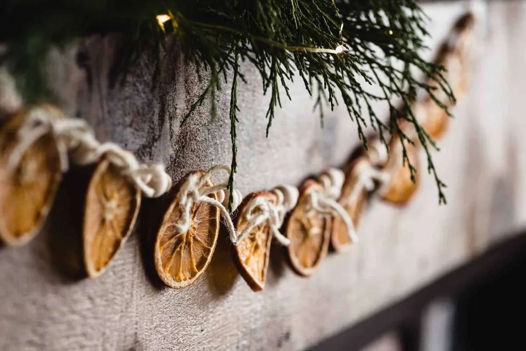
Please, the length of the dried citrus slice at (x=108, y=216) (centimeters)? 6
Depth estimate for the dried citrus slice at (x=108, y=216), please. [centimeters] 43
